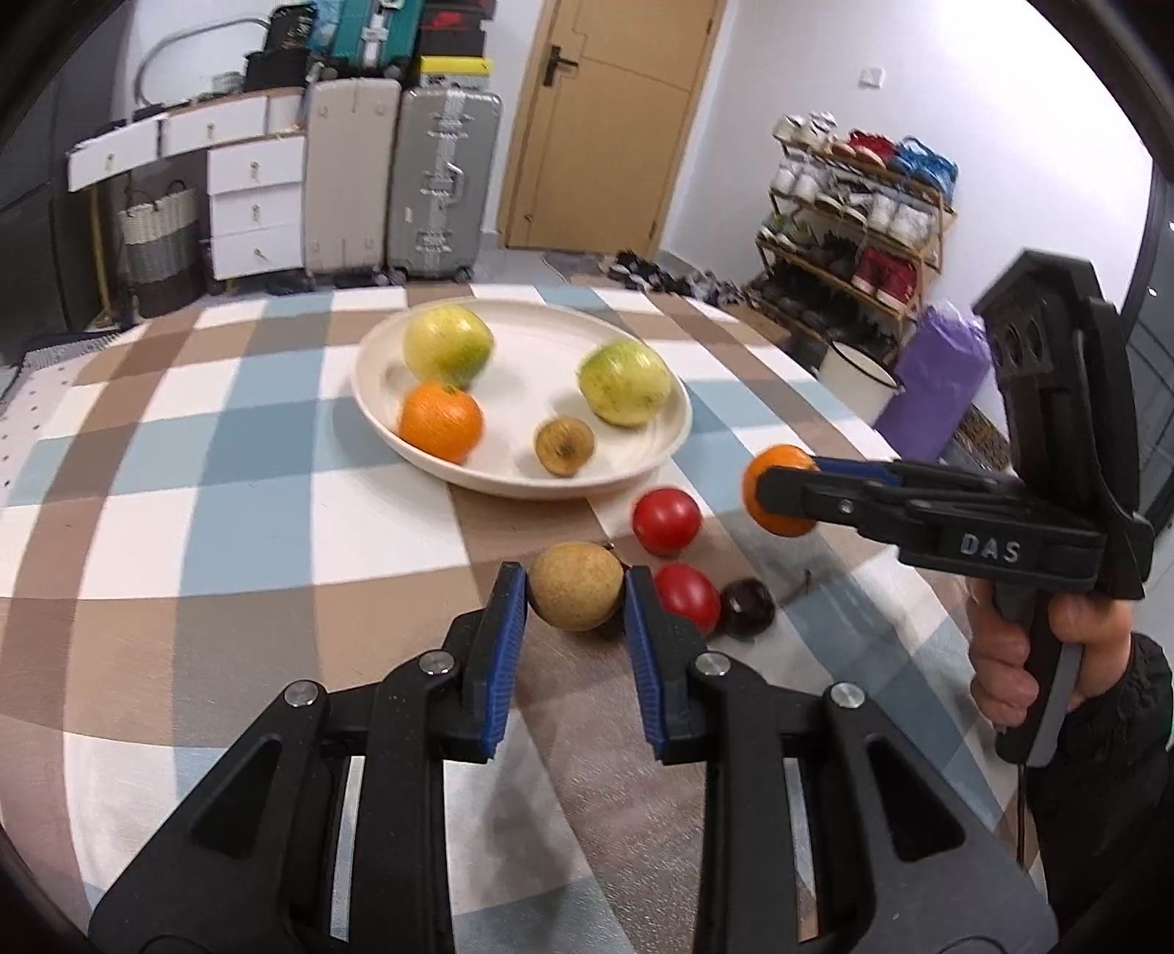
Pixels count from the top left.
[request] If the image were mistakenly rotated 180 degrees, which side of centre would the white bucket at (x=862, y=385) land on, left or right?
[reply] Left.
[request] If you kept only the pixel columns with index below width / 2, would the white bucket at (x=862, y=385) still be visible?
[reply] No.
